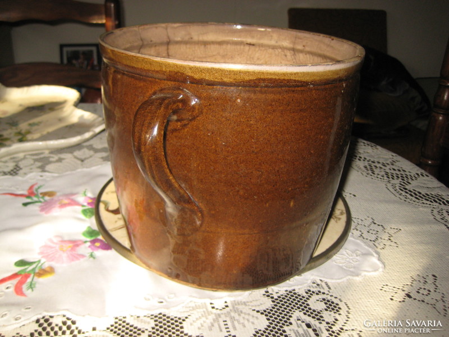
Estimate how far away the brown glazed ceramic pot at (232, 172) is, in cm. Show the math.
Edge pixels: (232, 24), (232, 290)
Physical span ~ 21.8 cm
Apparent span = 290 - 24 = 266 px
Focal length ~ 380 px
Depth = focal length * physical span / apparent span = 380 * 21.8 / 266 = 31.1 cm
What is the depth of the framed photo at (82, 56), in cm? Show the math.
Edge pixels: (59, 56), (100, 56)
Physical span ~ 24.9 cm
Apparent span = 100 - 59 = 41 px
Depth = focal length * physical span / apparent span = 380 * 24.9 / 41 = 230.8 cm
